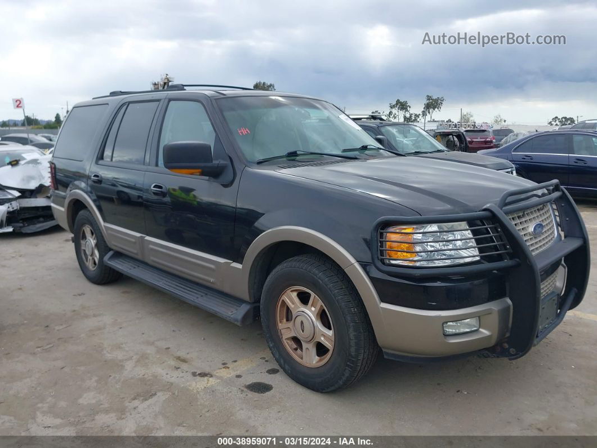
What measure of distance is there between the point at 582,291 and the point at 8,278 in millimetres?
5787

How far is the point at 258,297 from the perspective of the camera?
11.9ft

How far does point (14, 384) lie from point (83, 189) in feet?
7.64

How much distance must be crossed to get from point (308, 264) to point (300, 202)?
0.37 meters

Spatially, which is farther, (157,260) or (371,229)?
(157,260)

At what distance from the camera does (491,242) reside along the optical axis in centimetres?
279

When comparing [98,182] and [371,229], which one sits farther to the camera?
[98,182]

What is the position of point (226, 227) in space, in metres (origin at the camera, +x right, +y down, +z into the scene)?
(-0.50, 0.03, 3.64)

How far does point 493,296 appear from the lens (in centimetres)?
278

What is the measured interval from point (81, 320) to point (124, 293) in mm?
728

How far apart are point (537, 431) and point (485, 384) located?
0.53m

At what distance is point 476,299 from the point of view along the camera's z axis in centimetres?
272

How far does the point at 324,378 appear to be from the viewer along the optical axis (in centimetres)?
317

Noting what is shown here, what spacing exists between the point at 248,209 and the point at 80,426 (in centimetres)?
161

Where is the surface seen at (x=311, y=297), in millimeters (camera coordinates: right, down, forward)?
(80, 440, 3168)

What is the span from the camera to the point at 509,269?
9.08 ft

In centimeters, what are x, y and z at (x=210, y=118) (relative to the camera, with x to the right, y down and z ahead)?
(-66, -79, 392)

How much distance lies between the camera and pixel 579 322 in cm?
435

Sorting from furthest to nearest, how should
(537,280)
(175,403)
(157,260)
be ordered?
1. (157,260)
2. (175,403)
3. (537,280)

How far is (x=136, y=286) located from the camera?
5.59m

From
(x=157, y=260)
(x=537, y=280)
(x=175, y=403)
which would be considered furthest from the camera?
(x=157, y=260)

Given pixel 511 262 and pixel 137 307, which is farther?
pixel 137 307

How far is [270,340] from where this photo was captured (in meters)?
3.50
